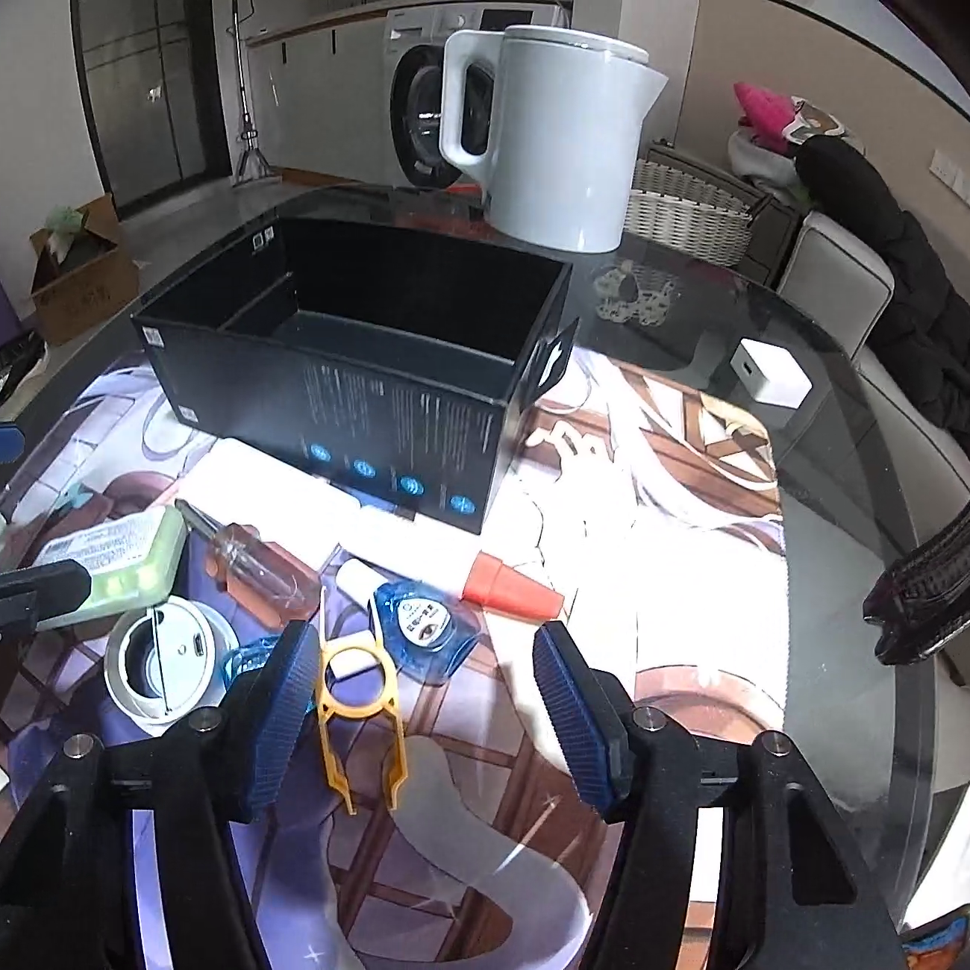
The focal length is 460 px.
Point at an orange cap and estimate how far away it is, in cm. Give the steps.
Location: (509, 586)
Edges: (469, 575), (562, 609)
Apparent size = √((562 - 469)² + (609 - 575)²) = 99 px
Actual size ≈ 3.6 cm
Depth = focal length × actual size / apparent size = 460 × 3.6 / 99 = 16.7 cm
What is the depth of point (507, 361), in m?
0.240
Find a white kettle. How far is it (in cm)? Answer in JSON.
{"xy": [554, 135], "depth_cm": 27.5}
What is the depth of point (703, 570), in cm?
18.0
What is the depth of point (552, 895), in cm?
11.2
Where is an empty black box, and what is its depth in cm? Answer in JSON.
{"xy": [360, 374], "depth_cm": 14.1}
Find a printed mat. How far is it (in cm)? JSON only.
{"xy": [628, 568], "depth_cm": 18.1}
